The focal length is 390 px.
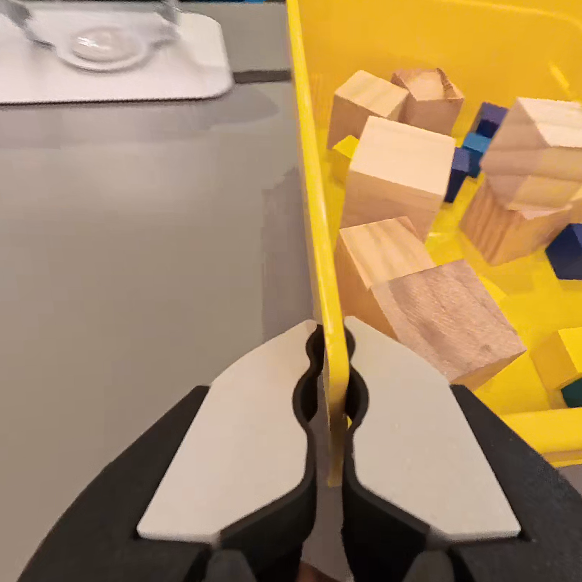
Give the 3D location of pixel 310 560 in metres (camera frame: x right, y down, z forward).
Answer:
(0.009, 0.131, 0.170)

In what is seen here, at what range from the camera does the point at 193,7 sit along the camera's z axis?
1.739 feet

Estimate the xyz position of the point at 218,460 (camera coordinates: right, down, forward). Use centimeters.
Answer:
(-1.4, 3.3, 7.3)

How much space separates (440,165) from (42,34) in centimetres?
43.4

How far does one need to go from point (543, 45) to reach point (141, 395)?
1.179 feet

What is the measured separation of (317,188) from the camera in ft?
0.47

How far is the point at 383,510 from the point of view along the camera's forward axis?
60 millimetres

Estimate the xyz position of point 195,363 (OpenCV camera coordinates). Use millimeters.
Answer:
(-56, 47, 237)

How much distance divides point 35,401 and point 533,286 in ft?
0.98

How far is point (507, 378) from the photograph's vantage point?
0.629ft

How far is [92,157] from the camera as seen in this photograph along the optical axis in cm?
35.5

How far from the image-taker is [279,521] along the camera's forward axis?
0.06 meters

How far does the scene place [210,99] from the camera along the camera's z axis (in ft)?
1.35

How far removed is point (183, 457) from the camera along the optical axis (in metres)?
0.07

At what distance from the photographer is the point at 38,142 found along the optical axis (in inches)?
14.35
